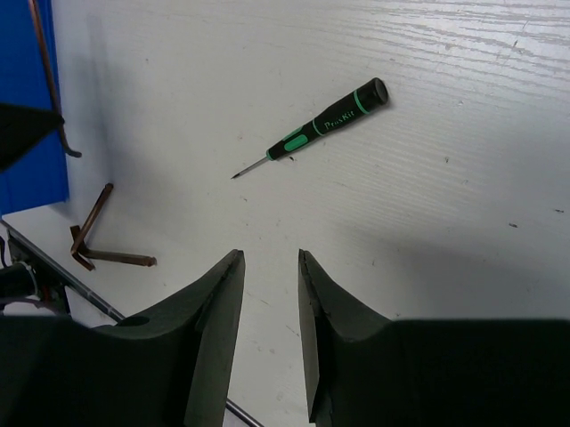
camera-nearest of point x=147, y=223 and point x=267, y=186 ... Point x=267, y=186.
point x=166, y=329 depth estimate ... 6.6 cm.
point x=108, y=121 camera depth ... 38.5 cm.
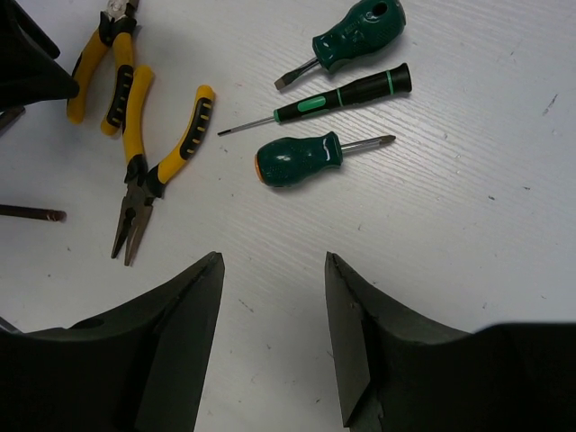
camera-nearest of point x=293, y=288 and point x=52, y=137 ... Point x=293, y=288.
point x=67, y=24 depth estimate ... 31.2 cm.
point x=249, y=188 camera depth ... 27.8 cm.
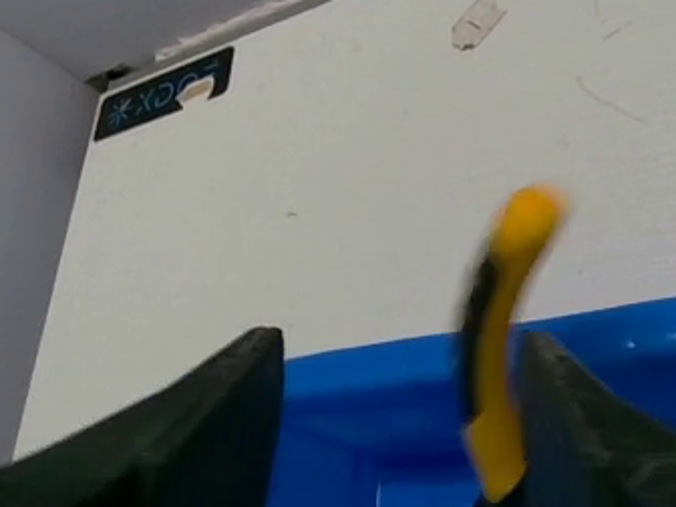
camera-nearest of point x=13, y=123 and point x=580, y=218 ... Point x=580, y=218.
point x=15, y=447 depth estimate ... 42.8 cm.
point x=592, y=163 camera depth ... 29.1 cm.
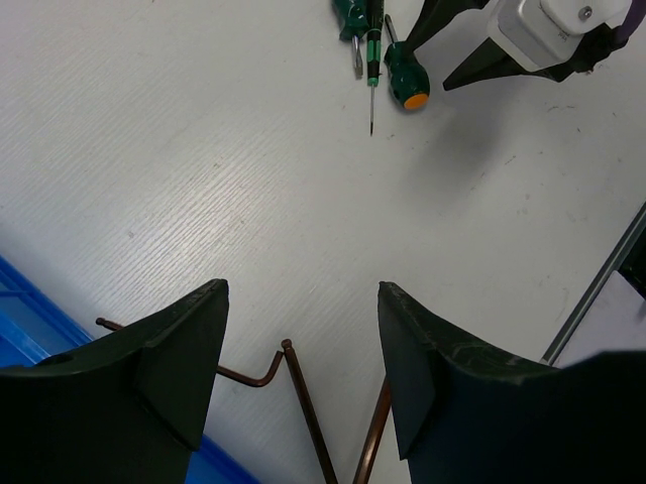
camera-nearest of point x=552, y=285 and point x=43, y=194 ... Point x=43, y=194.
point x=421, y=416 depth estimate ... 8.5 cm.
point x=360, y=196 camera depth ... 35.9 cm.
